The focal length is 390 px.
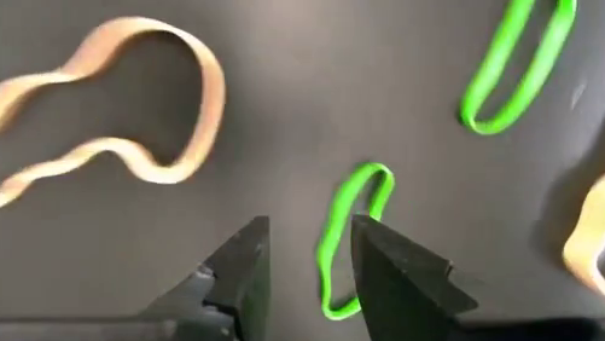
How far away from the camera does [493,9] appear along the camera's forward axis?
0.582ft

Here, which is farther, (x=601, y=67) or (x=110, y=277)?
(x=601, y=67)

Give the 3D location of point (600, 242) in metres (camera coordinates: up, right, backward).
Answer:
(-0.037, 0.153, -0.215)

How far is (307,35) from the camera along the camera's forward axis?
0.16 metres

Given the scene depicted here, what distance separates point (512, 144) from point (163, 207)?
167 mm

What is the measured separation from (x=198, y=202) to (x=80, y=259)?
5.6 centimetres

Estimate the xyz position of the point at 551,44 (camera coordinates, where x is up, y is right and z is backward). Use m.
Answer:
(0.057, 0.112, -0.186)

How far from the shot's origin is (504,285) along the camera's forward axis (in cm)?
22.1

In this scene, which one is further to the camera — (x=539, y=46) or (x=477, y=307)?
(x=539, y=46)

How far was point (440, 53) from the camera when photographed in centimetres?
17.7

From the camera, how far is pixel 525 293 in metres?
0.23

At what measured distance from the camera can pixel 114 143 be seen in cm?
14.9

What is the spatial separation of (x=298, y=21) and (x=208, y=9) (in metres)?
0.04

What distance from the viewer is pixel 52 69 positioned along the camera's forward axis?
0.14 meters

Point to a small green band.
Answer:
(349,236)

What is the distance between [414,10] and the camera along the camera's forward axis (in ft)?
0.55

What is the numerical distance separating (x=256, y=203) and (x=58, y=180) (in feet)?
0.27

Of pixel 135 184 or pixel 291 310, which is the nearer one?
pixel 135 184
